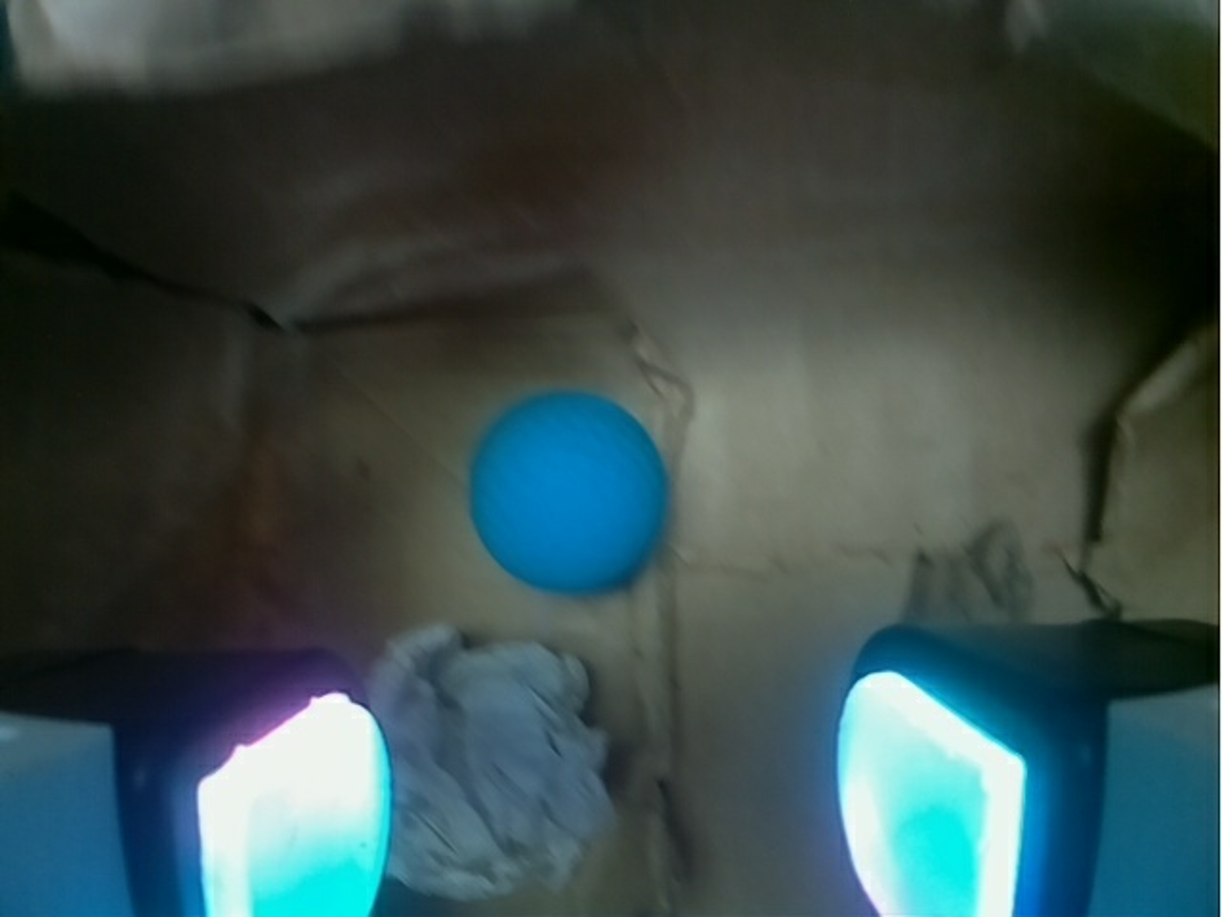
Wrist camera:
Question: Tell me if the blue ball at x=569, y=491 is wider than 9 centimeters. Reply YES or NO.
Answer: NO.

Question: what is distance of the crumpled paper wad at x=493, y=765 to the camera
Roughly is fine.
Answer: Approximately 11 centimeters.

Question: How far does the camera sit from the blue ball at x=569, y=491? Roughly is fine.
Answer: It's 12 centimeters away.

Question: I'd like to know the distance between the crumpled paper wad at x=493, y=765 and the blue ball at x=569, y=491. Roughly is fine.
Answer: Roughly 5 centimeters in a straight line.

